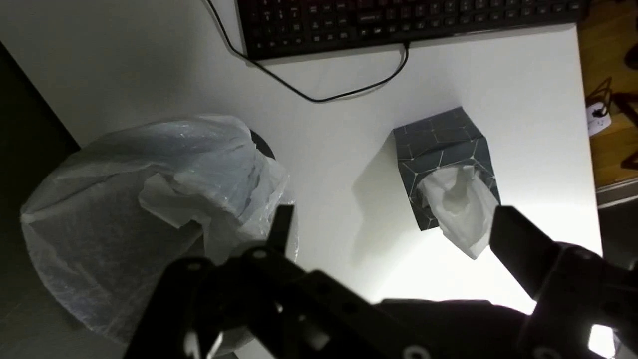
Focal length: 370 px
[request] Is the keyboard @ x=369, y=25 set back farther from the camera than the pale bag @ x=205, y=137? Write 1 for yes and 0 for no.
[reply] 1
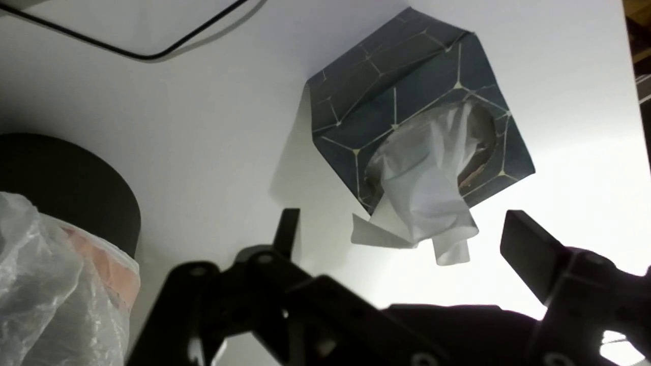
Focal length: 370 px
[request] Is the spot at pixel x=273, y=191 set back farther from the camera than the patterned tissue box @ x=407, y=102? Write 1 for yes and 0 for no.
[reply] 1
